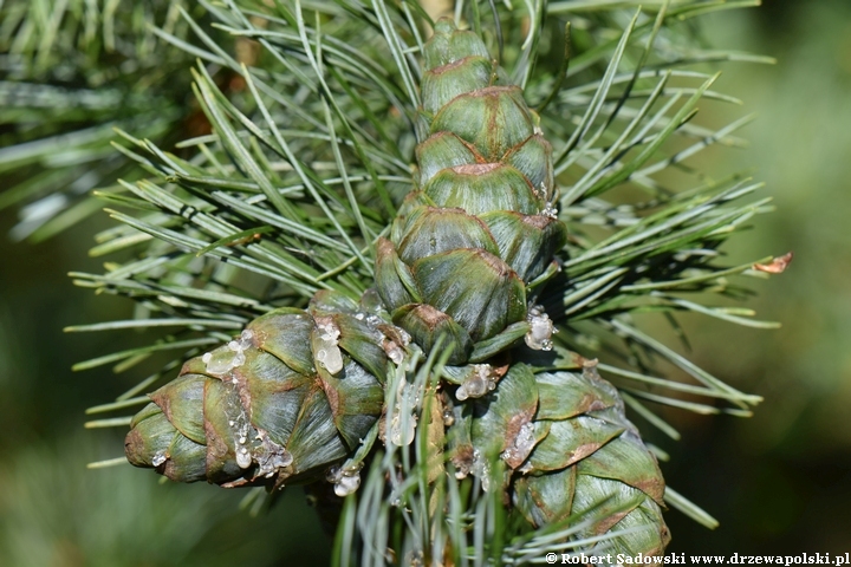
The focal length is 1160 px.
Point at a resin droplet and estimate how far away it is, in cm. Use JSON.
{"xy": [329, 345], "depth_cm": 20.0}
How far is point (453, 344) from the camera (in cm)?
20.2
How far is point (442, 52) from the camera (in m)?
0.22
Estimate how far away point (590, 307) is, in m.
0.24
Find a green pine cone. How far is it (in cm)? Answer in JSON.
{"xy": [473, 210], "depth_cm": 20.4}
